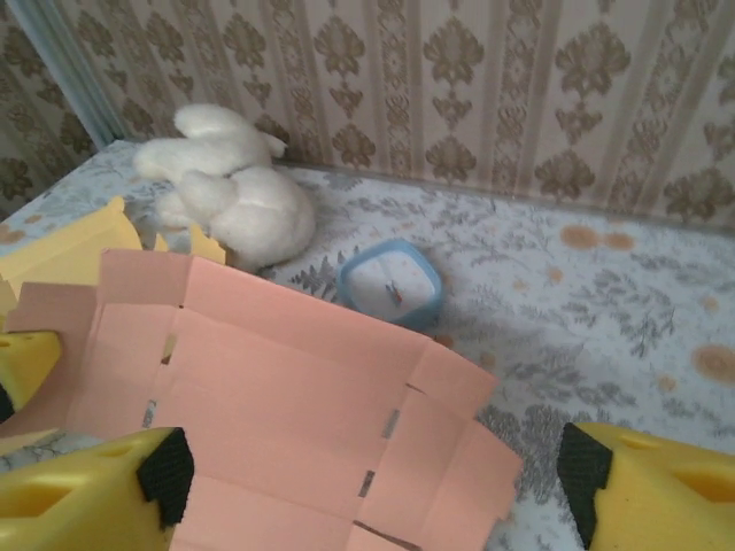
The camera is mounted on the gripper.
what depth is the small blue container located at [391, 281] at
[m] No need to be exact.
0.44 m
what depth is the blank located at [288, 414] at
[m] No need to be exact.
0.27 m
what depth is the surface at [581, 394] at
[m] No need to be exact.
0.38 m
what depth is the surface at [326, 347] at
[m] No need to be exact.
0.26 m
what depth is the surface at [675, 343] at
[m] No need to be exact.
0.40 m
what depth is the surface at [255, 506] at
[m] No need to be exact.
0.28 m
